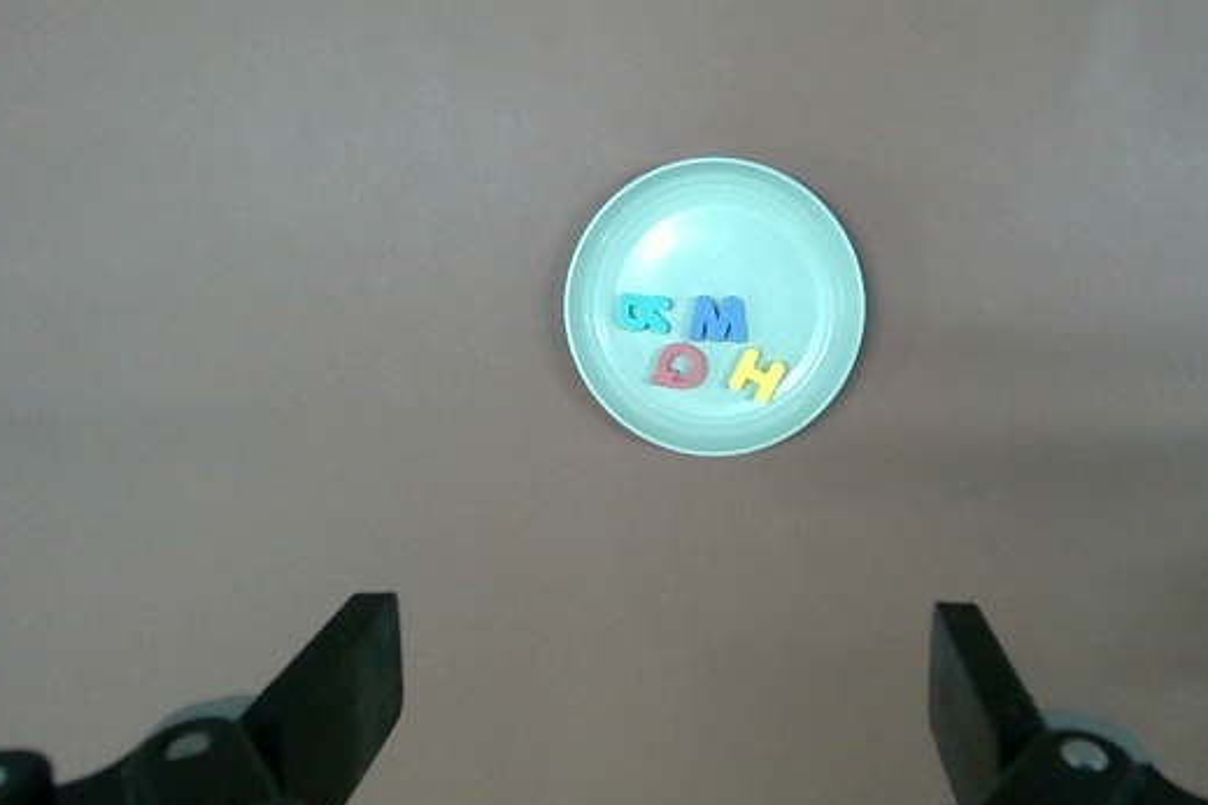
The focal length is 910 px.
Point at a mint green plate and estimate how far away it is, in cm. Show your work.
Position in the image: (725, 231)
Opposite edges: (610, 201), (821, 412)
Size in the image = √((821 - 610)² + (412 - 201)²) = 298 px
Actual size ≈ 19.9 cm
Depth = focal length · actual size / size in the image = 910 · 19.9 / 298 = 60.8 cm
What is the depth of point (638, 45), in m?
0.612
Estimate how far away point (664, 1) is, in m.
0.610
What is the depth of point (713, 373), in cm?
62.5
